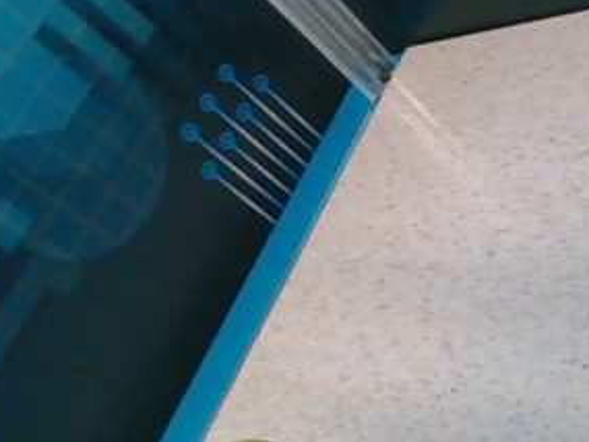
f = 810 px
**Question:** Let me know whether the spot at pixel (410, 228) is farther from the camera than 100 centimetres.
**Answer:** no

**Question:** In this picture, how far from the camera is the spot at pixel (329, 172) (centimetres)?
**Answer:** 83.8 centimetres, roughly.

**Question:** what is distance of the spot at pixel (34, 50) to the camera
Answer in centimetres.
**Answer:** Around 69.7 centimetres.

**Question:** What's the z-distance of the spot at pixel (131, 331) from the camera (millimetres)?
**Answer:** It's roughly 758 millimetres from the lens.

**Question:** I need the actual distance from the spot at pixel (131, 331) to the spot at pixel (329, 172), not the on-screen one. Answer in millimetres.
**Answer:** My estimate is 255 millimetres.

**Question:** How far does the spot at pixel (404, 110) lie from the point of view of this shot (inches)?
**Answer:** Maybe 31.3 inches.

